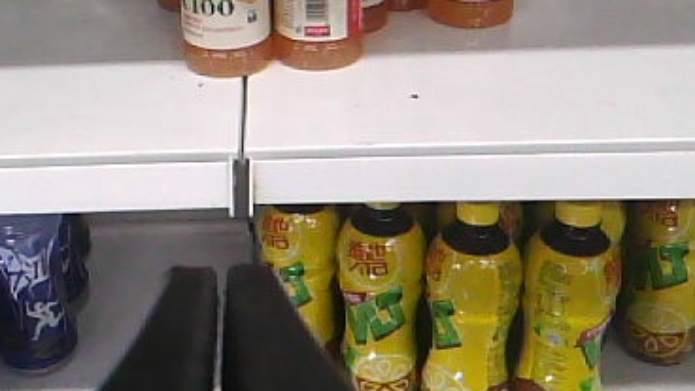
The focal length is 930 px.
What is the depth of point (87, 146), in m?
0.579
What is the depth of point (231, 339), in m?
0.097
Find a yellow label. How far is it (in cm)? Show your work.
Pixel: (380, 267)
Edge pixels: (346, 315), (414, 315)
Apparent size = 414 - 346 = 68 px
Physical size ~ 5.2 cm
Depth = focal length * physical size / apparent size = 930 * 5.2 / 68 = 71.1 cm
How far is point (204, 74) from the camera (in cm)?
65.9
